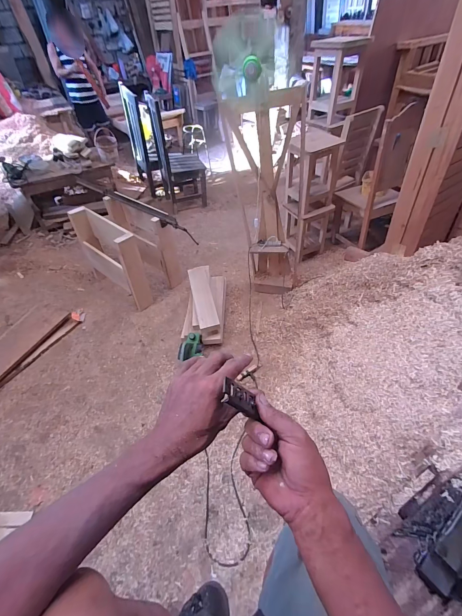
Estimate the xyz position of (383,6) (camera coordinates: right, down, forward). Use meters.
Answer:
(0.842, -1.673, 1.569)

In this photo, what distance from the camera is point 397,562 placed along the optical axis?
1.841ft

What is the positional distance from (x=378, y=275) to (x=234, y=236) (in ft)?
4.66

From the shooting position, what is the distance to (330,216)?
7.398ft

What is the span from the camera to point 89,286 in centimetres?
231.7

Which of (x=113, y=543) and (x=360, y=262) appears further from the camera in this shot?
(x=360, y=262)

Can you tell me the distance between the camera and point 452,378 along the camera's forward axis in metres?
1.03

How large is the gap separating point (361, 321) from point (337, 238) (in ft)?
3.63

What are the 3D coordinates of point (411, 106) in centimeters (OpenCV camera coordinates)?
(96.7, -108.3, 151.6)

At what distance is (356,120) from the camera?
1.93 meters

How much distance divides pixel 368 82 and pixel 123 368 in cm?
242.0

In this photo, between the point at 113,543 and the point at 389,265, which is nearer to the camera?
the point at 113,543

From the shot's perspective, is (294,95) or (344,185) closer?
(294,95)

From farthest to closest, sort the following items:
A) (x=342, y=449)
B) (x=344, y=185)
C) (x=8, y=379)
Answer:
1. (x=344, y=185)
2. (x=8, y=379)
3. (x=342, y=449)

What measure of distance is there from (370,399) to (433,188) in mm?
1209

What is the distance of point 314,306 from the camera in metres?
1.79

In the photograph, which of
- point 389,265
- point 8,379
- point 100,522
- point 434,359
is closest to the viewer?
point 100,522

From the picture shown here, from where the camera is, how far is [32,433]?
1.51 m

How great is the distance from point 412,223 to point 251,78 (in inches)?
49.40

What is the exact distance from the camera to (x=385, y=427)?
112.2 cm

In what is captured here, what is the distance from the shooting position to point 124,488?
28.1 cm

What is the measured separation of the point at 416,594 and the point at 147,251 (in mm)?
2117

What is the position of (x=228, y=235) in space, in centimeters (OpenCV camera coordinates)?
(-2.3, -69.2, 269.7)
